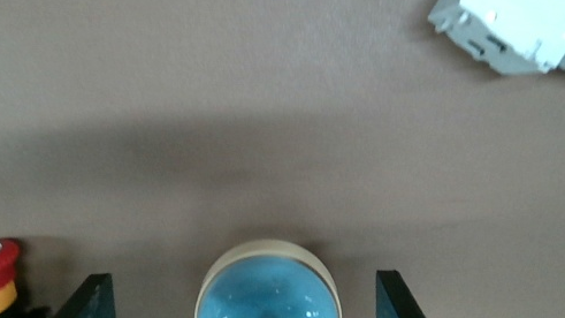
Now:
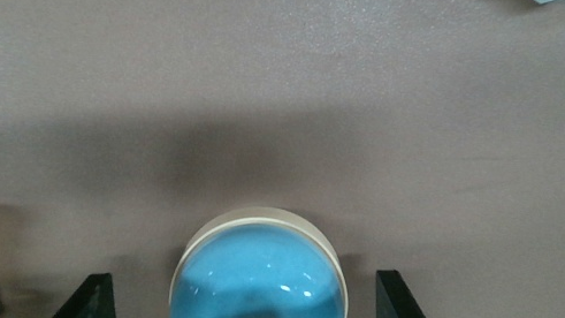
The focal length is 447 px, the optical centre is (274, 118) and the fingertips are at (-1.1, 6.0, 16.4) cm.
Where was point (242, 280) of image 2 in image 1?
[256, 304]
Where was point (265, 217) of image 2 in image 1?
[273, 249]
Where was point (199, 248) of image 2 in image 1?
[220, 275]
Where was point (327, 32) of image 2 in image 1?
[328, 88]
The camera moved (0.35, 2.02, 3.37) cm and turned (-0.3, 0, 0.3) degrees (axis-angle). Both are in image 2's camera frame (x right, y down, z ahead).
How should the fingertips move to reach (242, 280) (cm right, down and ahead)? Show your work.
Same point in image 1: (256, 304)
Lens distortion: small
Corrected for the turn = (256, 304) rotated by (0.3, 0, -0.3) degrees = (257, 301)
Parallax in y = 301 - 280 = 21 px
Pixels from centre = 301 - 118 = 183 px
Depth = (focal length × move down - pixels from centre × move ahead) / parallax = (447 × 2.02 - 183 × 3.37) / 21 = (902.94 - 616.71) / 21 = 286.23 / 21 = 13.6 cm
Right of the camera = (x - centre x) × depth / focal length = (242 - 274) × 13.6 / 447 = -1.0 cm
Down from the camera = (y - centre y) × depth / focal length = (280 - 118) × 13.6 / 447 = 4.9 cm
From the fingertips = (right, down, depth) - fingertips = (-1.0, 4.9, 13.6) - (-1.1, 6.0, 16.4) = (0.1, -1.1, -2.8) cm
Between the fingers? maybe
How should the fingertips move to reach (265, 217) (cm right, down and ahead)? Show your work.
Same point in image 1: (273, 249)
Lens distortion: small
Corrected for the turn = (273, 249) rotated by (0.3, 0, -0.3) degrees = (274, 246)
Parallax in y = 246 - 217 = 29 px
Pixels from centre = 246 - 118 = 128 px
Depth = (focal length × move down - pixels from centre × move ahead) / parallax = (447 × 2.02 - 128 × 3.37) / 29 = (902.94 - 431.36) / 29 = 471.58 / 29 = 16.3 cm
Right of the camera = (x - centre x) × depth / focal length = (265 - 274) × 16.3 / 447 = -0.3 cm
Down from the camera = (y - centre y) × depth / focal length = (217 - 118) × 16.3 / 447 = 3.6 cm
From the fingertips = (right, down, depth) - fingertips = (-0.3, 3.6, 16.3) - (-1.1, 6.0, 16.4) = (0.8, -2.4, -0.1) cm
Between the fingers? no
